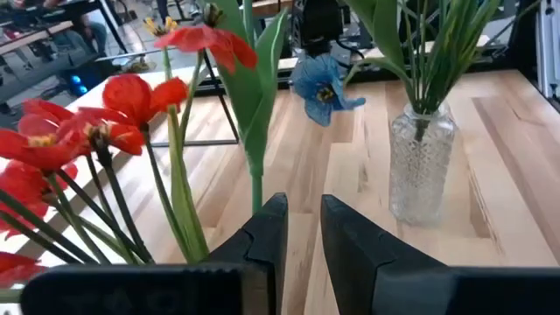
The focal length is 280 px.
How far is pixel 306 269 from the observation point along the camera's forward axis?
30.0 centimetres

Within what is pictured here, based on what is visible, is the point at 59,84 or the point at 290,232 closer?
the point at 290,232

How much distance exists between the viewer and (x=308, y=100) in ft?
0.427

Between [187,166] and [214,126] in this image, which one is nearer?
[187,166]

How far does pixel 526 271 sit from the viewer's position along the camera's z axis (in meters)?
0.036

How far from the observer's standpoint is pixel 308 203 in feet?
1.215

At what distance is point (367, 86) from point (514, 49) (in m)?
0.250

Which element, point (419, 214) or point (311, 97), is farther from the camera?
point (419, 214)

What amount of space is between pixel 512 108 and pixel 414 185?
284 mm

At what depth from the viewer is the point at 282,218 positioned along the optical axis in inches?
3.30

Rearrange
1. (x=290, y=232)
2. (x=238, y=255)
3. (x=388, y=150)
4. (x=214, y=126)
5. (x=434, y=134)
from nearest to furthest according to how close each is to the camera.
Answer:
(x=238, y=255) < (x=434, y=134) < (x=290, y=232) < (x=388, y=150) < (x=214, y=126)

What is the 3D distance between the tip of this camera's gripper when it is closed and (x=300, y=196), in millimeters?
276

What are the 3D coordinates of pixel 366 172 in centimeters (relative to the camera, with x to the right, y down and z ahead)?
(11.6, 1.8, 39.1)

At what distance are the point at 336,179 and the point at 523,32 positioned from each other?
0.411 m

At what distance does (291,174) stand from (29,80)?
3.373 meters

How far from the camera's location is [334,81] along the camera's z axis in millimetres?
113

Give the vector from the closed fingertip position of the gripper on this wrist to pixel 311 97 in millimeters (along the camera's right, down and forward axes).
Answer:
(3, -47, 18)

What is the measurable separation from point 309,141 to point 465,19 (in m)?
0.312

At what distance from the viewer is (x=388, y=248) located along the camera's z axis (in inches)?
2.58

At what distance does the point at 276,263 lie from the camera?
0.200ft

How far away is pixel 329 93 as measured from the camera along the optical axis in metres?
0.119

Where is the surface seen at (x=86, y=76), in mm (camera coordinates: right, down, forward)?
(-1974, -841, 2830)

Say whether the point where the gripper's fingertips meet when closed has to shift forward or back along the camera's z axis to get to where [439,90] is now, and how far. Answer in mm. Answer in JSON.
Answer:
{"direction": "forward", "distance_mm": 114}

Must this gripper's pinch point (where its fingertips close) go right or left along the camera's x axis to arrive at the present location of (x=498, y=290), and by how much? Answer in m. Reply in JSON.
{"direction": "right", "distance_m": 0.018}

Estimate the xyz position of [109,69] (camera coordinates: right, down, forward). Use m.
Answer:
(-1.821, -0.956, 2.973)

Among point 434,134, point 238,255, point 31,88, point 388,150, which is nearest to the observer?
point 238,255

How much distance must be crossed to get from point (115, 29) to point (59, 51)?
67.1 centimetres
